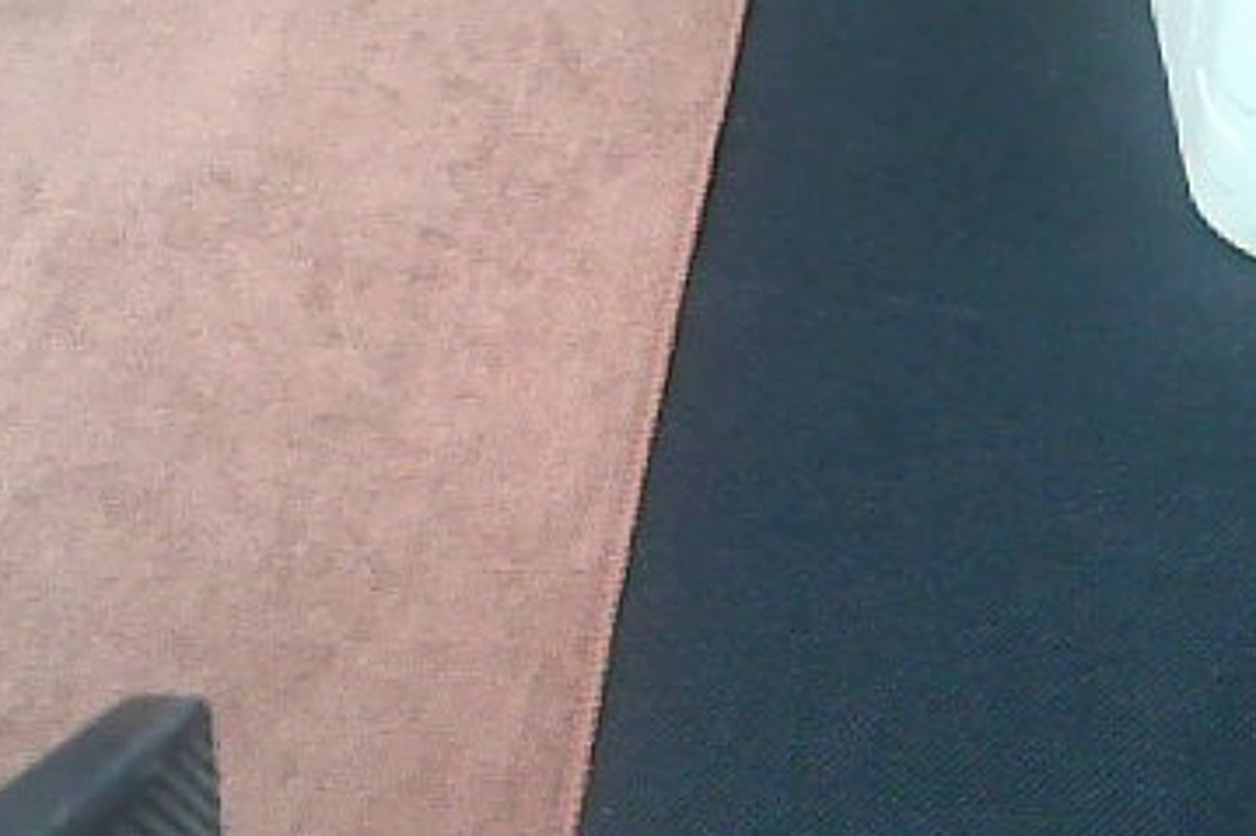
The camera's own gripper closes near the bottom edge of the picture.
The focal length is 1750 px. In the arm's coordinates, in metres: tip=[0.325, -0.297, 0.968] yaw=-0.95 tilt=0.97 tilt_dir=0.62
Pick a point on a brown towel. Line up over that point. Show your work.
Brown towel: pixel (155, 260)
Spot straight below the gripper: below the picture
Error right in the picture ~ -0.147 m
Error up in the picture ~ 0.249 m
Picture right, in the arm's axes = (cos(yaw), sin(yaw)) = (cos(-0.95), sin(-0.95)) = (0.582, -0.813)
Picture up, in the arm's axes = (-sin(yaw), cos(yaw)) = (0.813, 0.582)
Move = error right * picture right + error up * picture up = -0.147 * (0.582, -0.813) + 0.249 * (0.813, 0.582) = (0.117, 0.264) m
Goal = tip + move = (0.325, -0.297) + (0.117, 0.264) = (0.442, -0.033) m
Distance to move = sqrt(0.117**2 + 0.264**2) = 0.289 m
Already lined up (within 0.02 m)? 0.289 >= 0.02, so no
